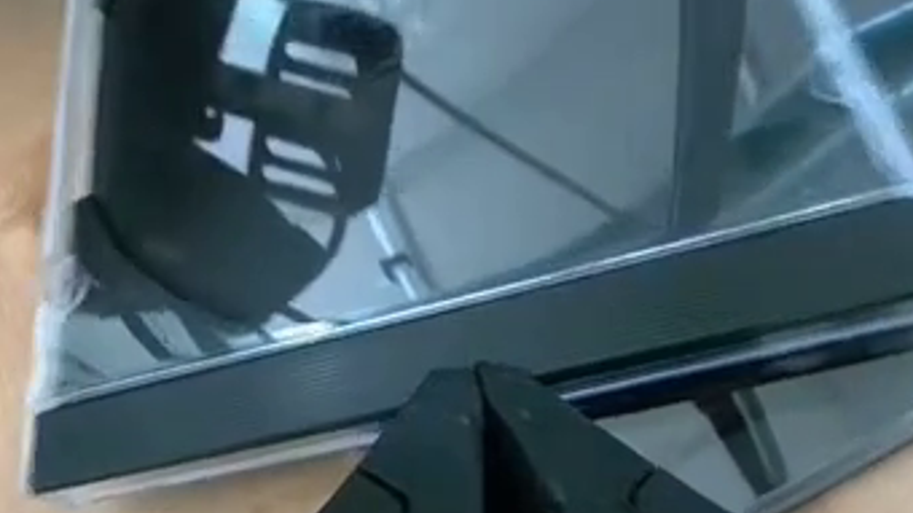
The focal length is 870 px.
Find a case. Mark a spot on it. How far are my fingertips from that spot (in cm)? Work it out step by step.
Where the fingertips would meet: at (466, 386), depth ≈ 11.0 cm
Case: at (476, 122), depth ≈ 15.6 cm
Ahead = object depth - fingertip depth = 15.6 - 11.0 = 4.6 cm
Right of the fingertips ≈ 0.6 cm
Down from the fingertips ≈ -3.9 cm
Distance = √(ahead² + right² + down²) = √(4.6² + 0.6² + (-3.9)²) = 6.1 cm
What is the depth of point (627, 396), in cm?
12.0
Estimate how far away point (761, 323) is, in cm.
11.3
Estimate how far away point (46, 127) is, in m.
0.19
